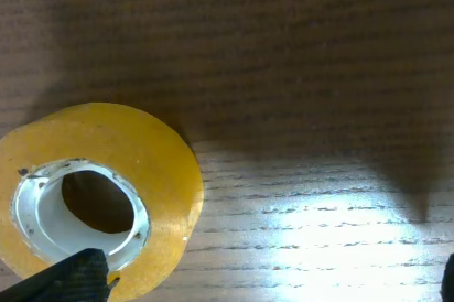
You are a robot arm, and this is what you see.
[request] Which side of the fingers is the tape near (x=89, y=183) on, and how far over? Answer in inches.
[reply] left by 2.1 inches
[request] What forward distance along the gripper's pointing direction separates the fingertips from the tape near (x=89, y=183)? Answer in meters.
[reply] around 0.020 meters
